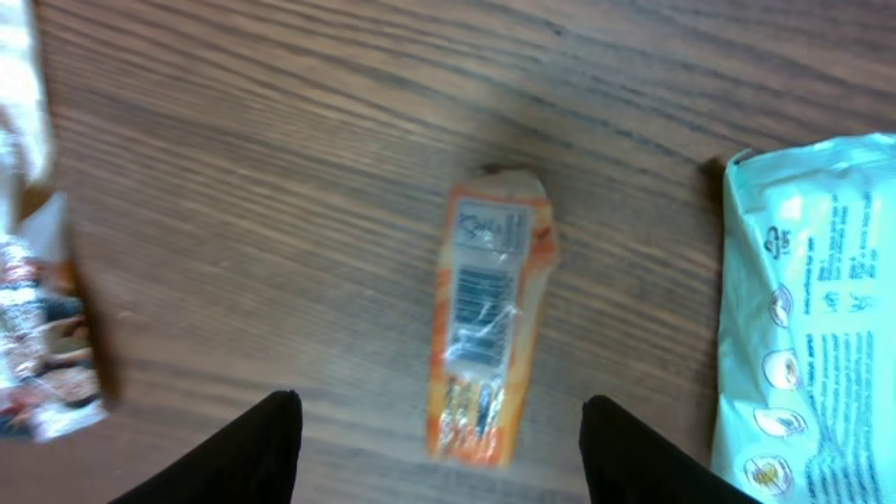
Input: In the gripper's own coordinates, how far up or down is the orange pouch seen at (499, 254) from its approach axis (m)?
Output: You'd move 0.026m up.
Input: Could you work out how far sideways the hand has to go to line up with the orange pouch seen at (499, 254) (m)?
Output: Close to 0.013m to the right.
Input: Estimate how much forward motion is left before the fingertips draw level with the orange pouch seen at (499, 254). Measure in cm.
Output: That'd be 2.4cm.
